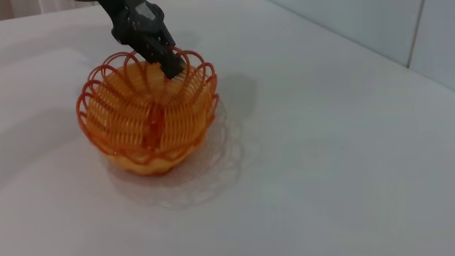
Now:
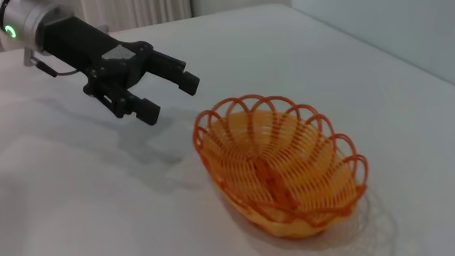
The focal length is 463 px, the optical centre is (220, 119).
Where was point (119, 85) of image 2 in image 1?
moved
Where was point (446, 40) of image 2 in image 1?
[392, 20]
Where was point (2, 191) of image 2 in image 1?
out of view
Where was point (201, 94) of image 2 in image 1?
hidden
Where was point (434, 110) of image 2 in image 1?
[379, 87]
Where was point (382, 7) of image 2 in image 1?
out of view
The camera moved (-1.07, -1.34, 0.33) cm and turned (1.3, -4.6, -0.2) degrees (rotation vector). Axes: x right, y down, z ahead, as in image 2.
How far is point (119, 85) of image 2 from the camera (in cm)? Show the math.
In image 1: it moved, so can't triangulate
Depth ~ 41.0 cm
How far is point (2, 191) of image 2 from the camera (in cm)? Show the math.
In image 1: out of view, so can't triangulate
Depth ~ 42.1 cm
